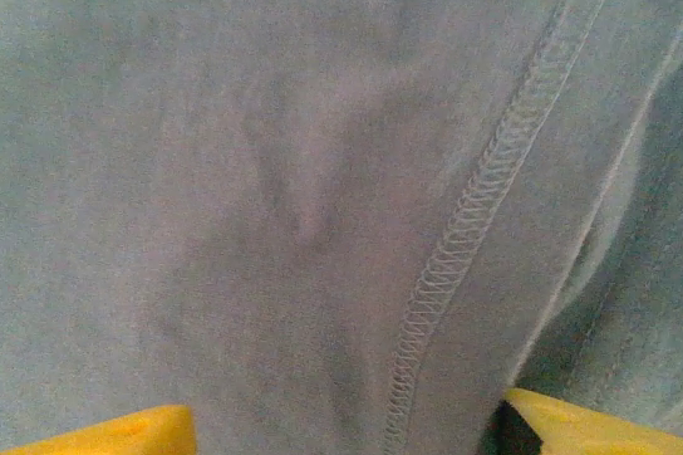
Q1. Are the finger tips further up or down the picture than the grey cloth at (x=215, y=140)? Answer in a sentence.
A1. In the picture, the finger tips appear further down.

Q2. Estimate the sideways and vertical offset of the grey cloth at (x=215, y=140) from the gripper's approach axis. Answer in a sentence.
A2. Aligning the claw with the grey cloth at (x=215, y=140) in the gripper's frame takes 3.1 cm to the left and 4.0 cm up.

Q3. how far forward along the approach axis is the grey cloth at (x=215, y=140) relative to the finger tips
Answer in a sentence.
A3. Only counting the approach direction, the grey cloth at (x=215, y=140) is forward of the fingertip plane by 4.9 cm.

